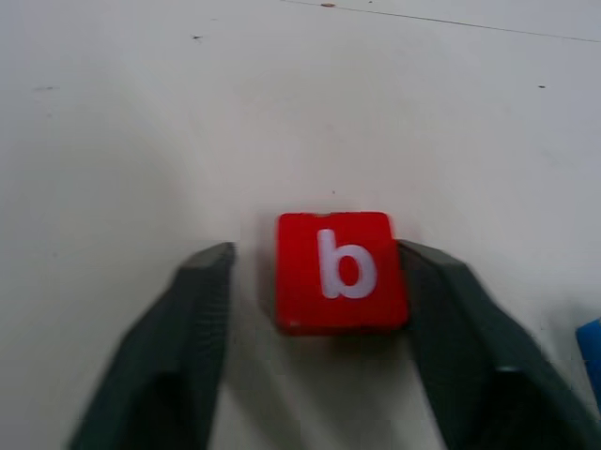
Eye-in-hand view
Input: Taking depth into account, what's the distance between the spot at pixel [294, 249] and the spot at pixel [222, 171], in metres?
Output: ~0.044 metres
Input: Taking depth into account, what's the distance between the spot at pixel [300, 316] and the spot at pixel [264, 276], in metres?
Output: ~0.022 metres
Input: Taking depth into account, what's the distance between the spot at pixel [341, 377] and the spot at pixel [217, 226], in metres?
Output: ~0.057 metres
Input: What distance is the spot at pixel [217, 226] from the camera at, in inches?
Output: I'd say 4.5 inches.
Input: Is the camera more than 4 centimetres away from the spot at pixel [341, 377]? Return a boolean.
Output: true
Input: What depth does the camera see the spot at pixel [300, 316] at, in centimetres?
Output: I'd estimate 8.9 centimetres.
